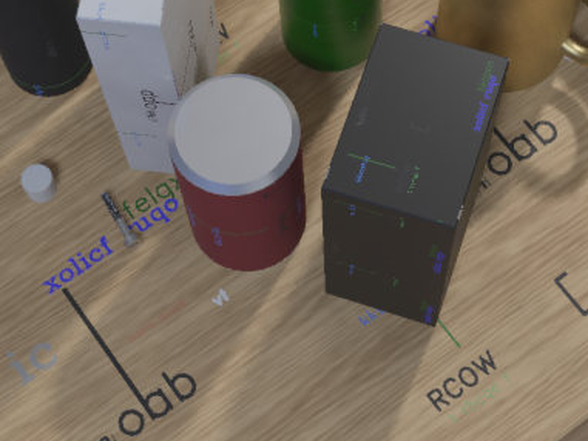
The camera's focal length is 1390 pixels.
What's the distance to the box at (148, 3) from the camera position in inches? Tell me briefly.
Roughly 25.3 inches.

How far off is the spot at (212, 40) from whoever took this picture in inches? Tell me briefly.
Its depth is about 31.6 inches.

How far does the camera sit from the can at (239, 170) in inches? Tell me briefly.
Its depth is about 26.5 inches.

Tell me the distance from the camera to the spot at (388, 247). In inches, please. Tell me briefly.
Around 26.6 inches.

